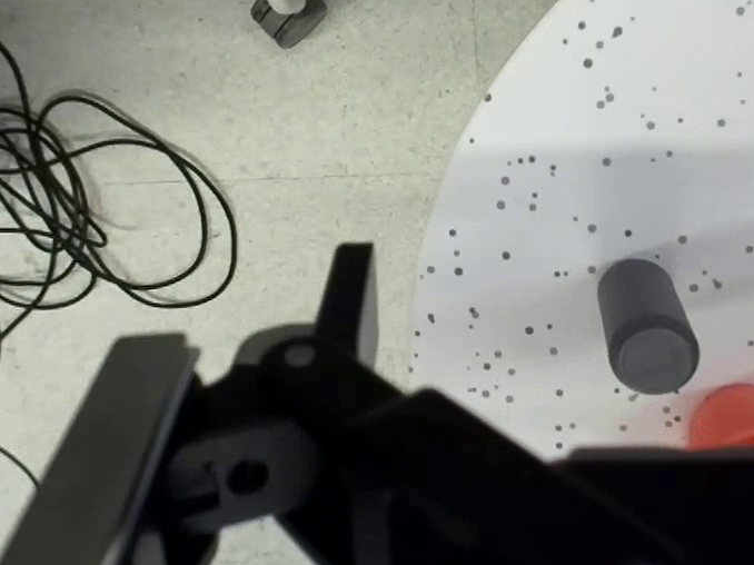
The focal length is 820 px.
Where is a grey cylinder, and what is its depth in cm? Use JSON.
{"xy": [653, 347], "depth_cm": 25.2}
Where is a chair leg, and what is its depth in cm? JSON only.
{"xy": [287, 11], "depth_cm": 79.1}
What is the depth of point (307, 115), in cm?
90.5
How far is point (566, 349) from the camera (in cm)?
31.3
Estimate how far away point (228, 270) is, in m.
0.97
